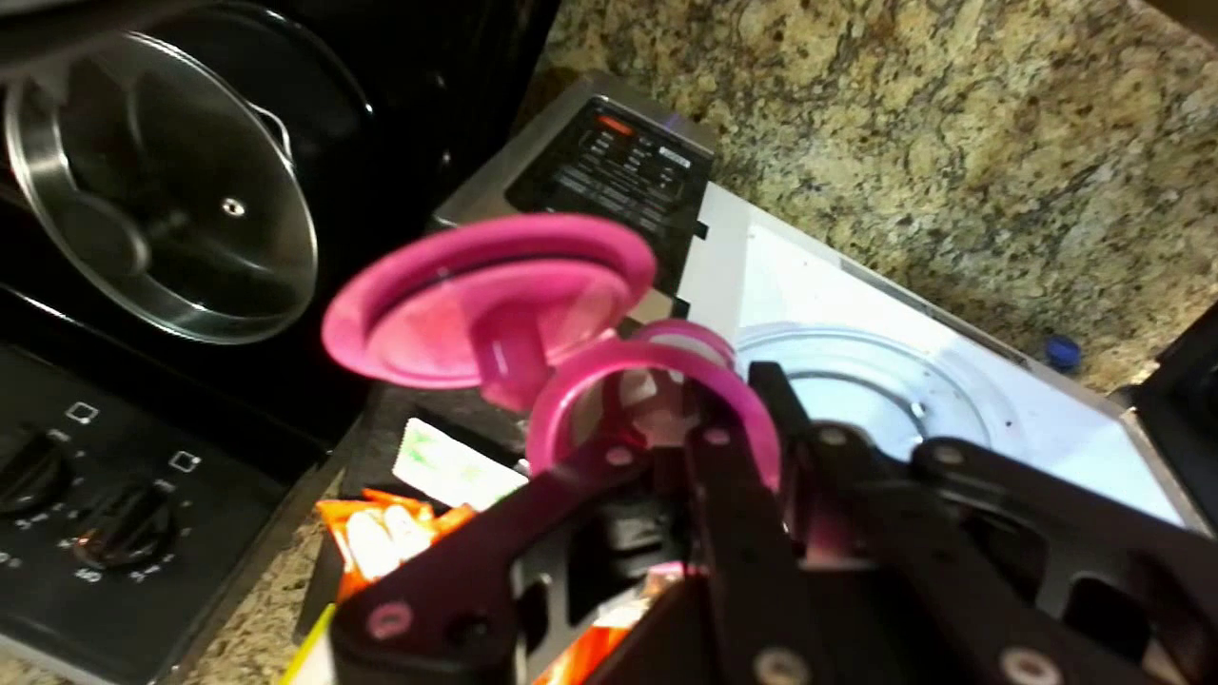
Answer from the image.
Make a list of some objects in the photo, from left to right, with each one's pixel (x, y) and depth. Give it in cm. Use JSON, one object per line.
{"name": "black stove", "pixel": [148, 474], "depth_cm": 45.3}
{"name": "glass pot lid", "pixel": [180, 198], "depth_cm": 42.5}
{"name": "orange snack bag", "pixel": [373, 536], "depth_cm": 35.5}
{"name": "white green packet", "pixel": [450, 472], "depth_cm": 31.3}
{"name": "blue bottle cap", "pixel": [1062, 353], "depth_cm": 52.6}

